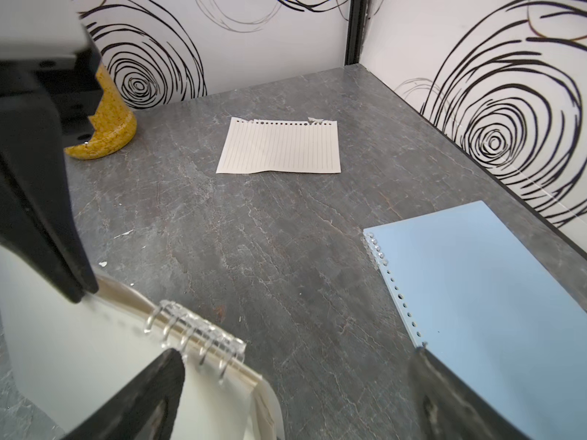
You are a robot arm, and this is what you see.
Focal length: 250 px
**For this image, determine the depth of the light-blue notebook at (504,305). Round it. Answer in a sentence.**
The distance from the camera to the light-blue notebook at (504,305) comes out to 10 in.

**What distance is the spot at (421,420) from the camera at? Round it. Answer in a sentence.**
From the viewpoint of this photo, the spot at (421,420) is 3 in away.

**I wonder if the spot at (532,369) is further away from the camera than the spot at (111,252).**
Nope

**Estimate, in the real 3D scene, the distance from the spot at (393,345) to the light-blue notebook at (504,305). Round it. Answer in a sentence.**
The real-world distance between the spot at (393,345) and the light-blue notebook at (504,305) is approximately 5 in.

**How far does the spot at (513,150) lie from the point of view of this shot? Round it. Answer in a sentence.**
The spot at (513,150) is at a depth of 15 in.

